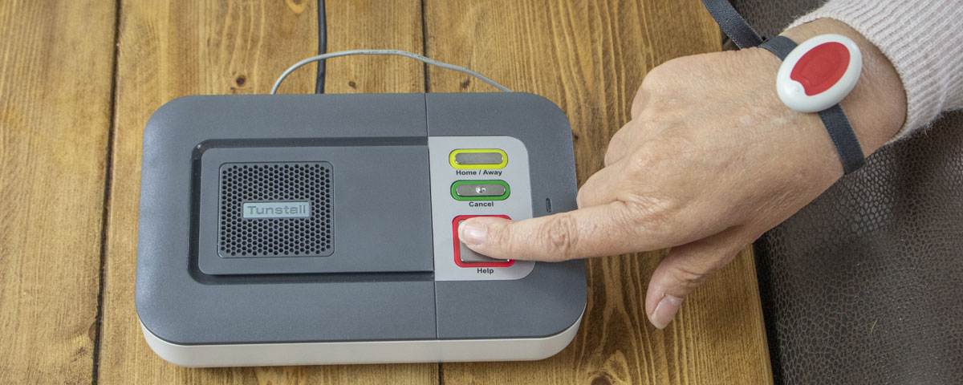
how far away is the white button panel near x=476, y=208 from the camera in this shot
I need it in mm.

About 461 millimeters from the camera.

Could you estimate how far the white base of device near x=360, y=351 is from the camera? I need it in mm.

Looks like 448 millimeters.

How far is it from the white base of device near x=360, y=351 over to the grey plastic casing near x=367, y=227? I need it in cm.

Somewhere around 5.6 centimeters.

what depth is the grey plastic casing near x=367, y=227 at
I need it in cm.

45.4 centimeters, roughly.

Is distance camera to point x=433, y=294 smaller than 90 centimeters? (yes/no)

Yes

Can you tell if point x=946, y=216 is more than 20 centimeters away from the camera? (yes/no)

Yes

